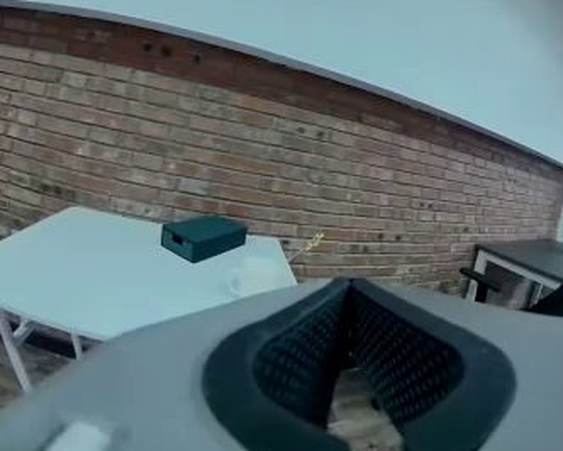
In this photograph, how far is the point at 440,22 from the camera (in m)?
0.753

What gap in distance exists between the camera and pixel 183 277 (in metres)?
0.672

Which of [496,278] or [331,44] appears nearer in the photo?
[331,44]

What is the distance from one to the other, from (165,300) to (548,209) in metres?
2.661

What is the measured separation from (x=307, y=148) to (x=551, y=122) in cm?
179.3

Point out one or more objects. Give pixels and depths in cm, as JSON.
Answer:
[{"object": "cup", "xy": [253, 278], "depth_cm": 59.4}]

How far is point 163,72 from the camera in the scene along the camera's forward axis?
806mm

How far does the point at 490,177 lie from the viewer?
1.219 m

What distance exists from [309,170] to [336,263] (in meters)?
0.445

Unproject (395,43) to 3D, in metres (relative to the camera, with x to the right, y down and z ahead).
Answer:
(0.432, -0.710, 0.764)

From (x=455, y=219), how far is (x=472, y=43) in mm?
974

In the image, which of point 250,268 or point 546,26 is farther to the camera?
point 546,26

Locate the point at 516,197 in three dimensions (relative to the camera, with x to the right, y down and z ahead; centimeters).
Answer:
(161.6, -10.3, 132.7)

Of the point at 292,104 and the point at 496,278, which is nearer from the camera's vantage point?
the point at 292,104

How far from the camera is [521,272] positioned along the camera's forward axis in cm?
101.4

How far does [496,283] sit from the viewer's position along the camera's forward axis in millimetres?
1058

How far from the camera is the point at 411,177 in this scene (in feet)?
3.630

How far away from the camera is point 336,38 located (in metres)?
0.732
